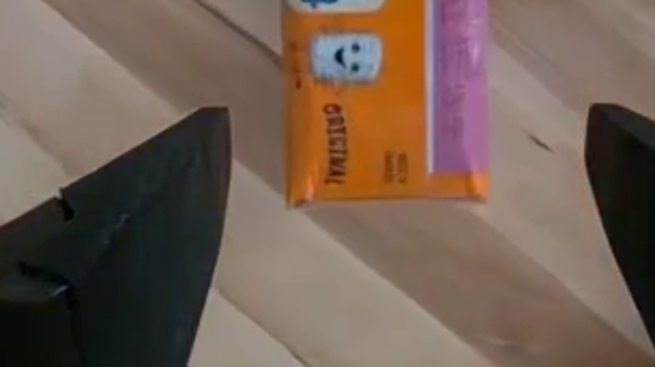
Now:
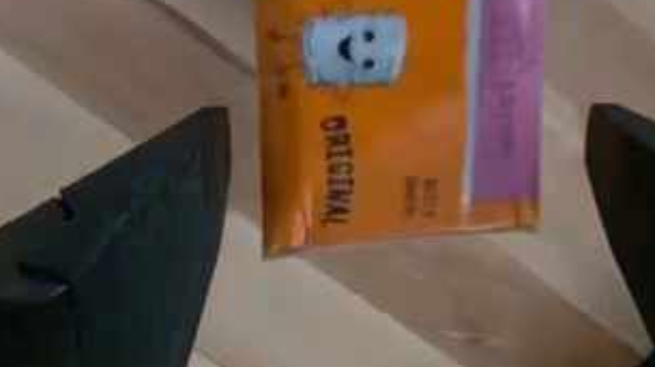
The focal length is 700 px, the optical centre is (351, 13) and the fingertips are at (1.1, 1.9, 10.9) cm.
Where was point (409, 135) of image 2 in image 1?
[386, 121]
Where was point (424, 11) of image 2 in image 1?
[393, 32]
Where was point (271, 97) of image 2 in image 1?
[292, 89]
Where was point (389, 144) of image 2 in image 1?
[372, 126]
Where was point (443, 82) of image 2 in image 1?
[409, 83]
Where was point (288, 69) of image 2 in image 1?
[301, 70]
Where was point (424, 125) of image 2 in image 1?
[396, 114]
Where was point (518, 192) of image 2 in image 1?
[470, 168]
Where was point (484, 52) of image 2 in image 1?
[438, 62]
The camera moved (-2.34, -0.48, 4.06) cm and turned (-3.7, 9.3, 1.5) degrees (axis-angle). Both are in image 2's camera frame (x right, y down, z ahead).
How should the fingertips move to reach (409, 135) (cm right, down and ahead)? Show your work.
In image 1: (386, 121)
Lens distortion: small
Corrected for the turn = (386, 121) rotated by (3.7, -9.3, -1.5) degrees = (274, 76)
Disparity in x = 274 - 409 = -135 px
Pixels from centre = 274 - 351 = -77 px
Depth = (focal length * move right - pixels from centre * move ahead) / disparity = (700 * (-2.34) - (-77) * 4.06) / (-135) = (-1638 - (-312.62)) / (-135) = -1325.38 / (-135) = 9.8 cm
Right of the camera = (x - centre x) * depth / focal length = (409 - 351) * 9.8 / 700 = 0.8 cm
Down from the camera = (y - centre y) * depth / focal length = (135 - 13) * 9.8 / 700 = 1.7 cm
Offset = (right, down, depth) - fingertips = (0.8, 1.7, 9.8) - (1.1, 1.9, 10.9) = (-0.3, -0.2, -1.1) cm
Between the fingers? yes
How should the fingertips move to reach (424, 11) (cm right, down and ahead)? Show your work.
In image 1: (393, 32)
Lens distortion: small
Corrected for the turn = (393, 32) rotated by (3.7, -9.3, -1.5) degrees = (279, -13)
Disparity in x = 279 - 424 = -145 px
Pixels from centre = 279 - 351 = -72 px
Depth = (focal length * move right - pixels from centre * move ahead) / disparity = (700 * (-2.34) - (-72) * 4.06) / (-145) = (-1638 - (-292.32)) / (-145) = -1345.68 / (-145) = 9.3 cm
Right of the camera = (x - centre x) * depth / focal length = (424 - 351) * 9.3 / 700 = 1.0 cm
Down from the camera = (y - centre y) * depth / focal length = (11 - 13) * 9.3 / 700 = 0.0 cm
Offset = (right, down, depth) - fingertips = (1.0, 0.0, 9.3) - (1.1, 1.9, 10.9) = (-0.1, -1.9, -1.6) cm
Between the fingers? no
